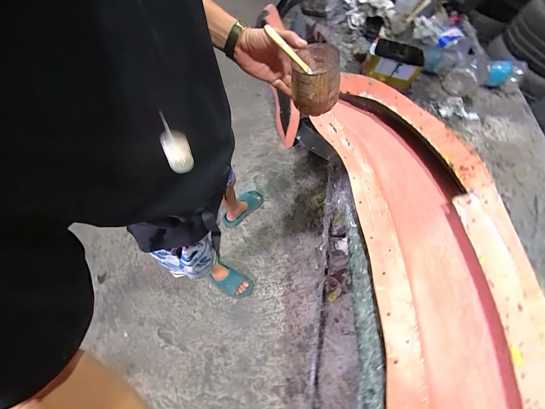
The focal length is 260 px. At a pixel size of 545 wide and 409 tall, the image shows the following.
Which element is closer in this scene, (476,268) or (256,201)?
(476,268)

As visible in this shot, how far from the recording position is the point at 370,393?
49.4cm

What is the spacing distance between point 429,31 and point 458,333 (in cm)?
115.6

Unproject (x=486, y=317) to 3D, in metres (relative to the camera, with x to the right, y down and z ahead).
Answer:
(0.441, 0.232, 0.537)

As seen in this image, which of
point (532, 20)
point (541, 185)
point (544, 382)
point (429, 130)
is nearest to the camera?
point (544, 382)

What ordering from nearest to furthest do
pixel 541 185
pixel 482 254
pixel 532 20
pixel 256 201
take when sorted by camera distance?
pixel 482 254 < pixel 541 185 < pixel 256 201 < pixel 532 20

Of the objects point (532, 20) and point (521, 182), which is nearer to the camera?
point (521, 182)

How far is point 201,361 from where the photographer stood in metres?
1.182

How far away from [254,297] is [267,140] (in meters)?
1.029

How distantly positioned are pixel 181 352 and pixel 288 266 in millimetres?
646

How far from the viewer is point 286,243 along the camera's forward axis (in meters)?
1.471

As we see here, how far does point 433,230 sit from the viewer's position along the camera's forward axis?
2.143ft

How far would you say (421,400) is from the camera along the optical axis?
1.547ft

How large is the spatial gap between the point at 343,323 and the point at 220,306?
613 mm

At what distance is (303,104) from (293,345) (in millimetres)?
1160

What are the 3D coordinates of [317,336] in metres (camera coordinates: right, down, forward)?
(0.145, 0.421, 0.834)

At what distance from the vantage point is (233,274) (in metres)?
1.309

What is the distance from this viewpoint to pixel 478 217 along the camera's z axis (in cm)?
59.1

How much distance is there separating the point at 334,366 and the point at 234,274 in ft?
2.039

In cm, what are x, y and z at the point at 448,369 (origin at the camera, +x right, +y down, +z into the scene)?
(33.3, 31.3, 49.5)

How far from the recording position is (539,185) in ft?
2.525

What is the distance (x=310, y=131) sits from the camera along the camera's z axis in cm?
164.0

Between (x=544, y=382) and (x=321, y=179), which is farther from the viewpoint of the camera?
(x=321, y=179)
